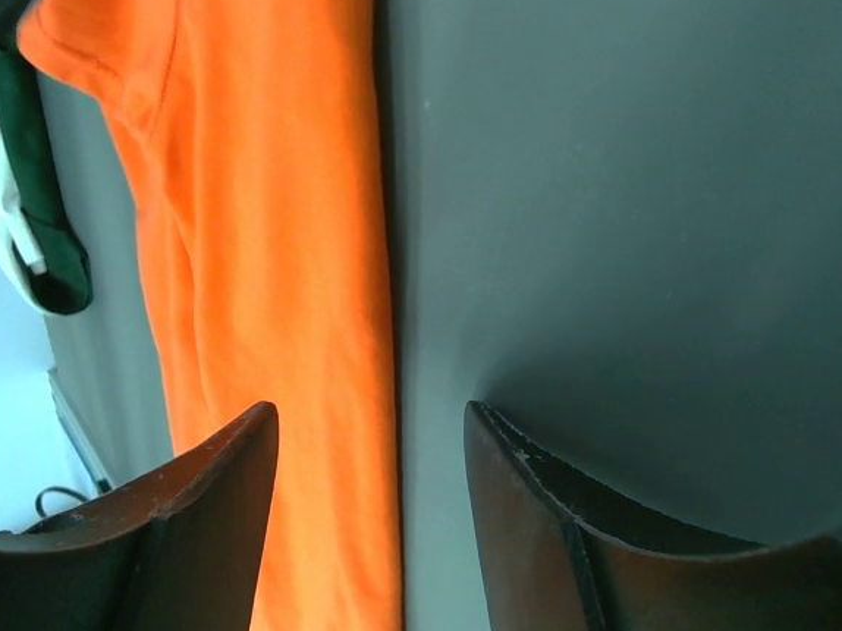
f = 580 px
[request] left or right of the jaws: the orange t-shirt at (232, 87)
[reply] Left
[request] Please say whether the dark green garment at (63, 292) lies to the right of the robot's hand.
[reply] No
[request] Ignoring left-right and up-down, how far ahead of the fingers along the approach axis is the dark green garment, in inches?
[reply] 9.2 in
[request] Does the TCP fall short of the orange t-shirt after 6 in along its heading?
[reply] No
